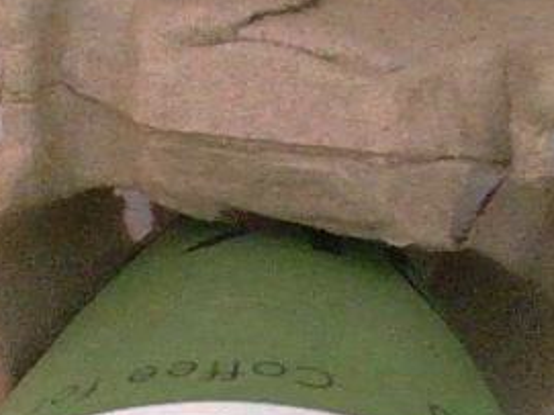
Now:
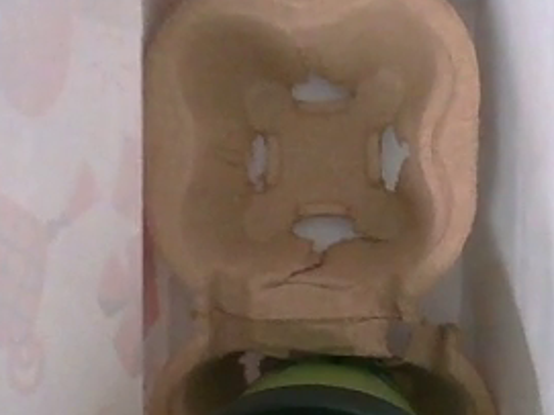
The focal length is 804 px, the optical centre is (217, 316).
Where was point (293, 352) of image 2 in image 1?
[229, 213]
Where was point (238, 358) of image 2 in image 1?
[108, 192]
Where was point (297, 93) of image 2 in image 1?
out of view
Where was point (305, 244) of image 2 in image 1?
out of view
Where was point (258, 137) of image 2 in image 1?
out of view
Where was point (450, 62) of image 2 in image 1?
out of view
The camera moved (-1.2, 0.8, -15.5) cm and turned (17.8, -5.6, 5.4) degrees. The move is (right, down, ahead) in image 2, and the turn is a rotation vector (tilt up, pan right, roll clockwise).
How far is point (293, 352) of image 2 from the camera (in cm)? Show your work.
Same point in image 1: (229, 213)
Lens distortion: small
Without the rotation = (229, 213) rotated by (-17.8, 5.6, -5.4) degrees = (311, 460)
Parallax in y = 460 - 352 = 108 px
Pixels from centre = 460 - 316 = 144 px
Depth = (focal length * move down - pixels from centre * move ahead) / parallax = (804 * 0.8 - 144 * (-15.5)) / 108 = (643.2 - (-2232)) / 108 = 2875.2 / 108 = 26.6 cm
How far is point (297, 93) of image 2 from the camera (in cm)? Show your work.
Same point in image 1: out of view, so can't triangulate
Depth by eye ≈ 29.4 cm
